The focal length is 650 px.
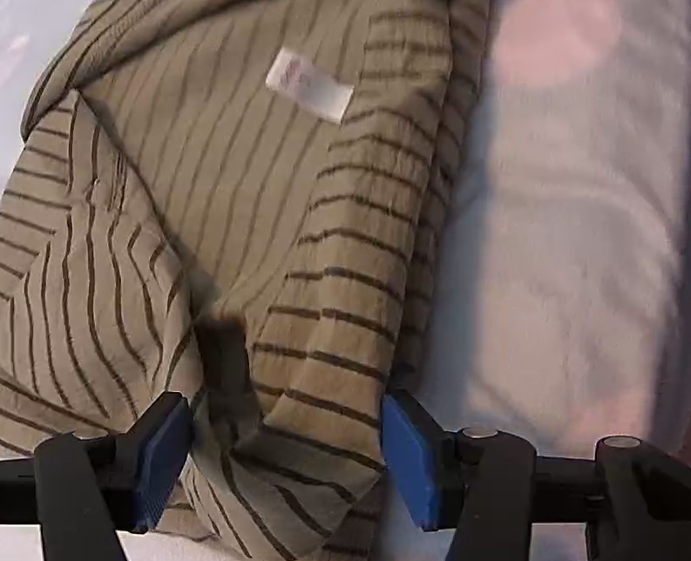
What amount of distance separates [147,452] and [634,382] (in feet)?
0.46

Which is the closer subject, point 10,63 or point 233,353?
point 233,353

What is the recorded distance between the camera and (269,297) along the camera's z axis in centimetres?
19.0

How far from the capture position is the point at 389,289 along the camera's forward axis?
0.604 feet

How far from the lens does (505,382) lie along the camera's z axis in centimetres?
18.9

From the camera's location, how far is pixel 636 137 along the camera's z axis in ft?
0.66

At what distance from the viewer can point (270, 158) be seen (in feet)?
0.71

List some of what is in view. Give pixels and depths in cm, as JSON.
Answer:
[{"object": "bed", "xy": [591, 158], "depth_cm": 20.4}, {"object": "olive striped garment", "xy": [251, 158], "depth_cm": 22.0}]

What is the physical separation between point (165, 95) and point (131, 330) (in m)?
0.10

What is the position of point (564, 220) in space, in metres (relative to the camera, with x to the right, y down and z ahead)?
(0.070, -0.018, 0.200)

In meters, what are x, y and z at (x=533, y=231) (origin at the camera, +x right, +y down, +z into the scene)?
(0.060, -0.015, 0.203)

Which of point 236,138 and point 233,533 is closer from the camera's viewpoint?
point 233,533

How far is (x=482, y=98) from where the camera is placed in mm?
229

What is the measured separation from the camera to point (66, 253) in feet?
0.74

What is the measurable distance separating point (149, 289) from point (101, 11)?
161mm

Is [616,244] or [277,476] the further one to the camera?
[616,244]

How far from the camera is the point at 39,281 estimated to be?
226mm

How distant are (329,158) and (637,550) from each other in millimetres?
161
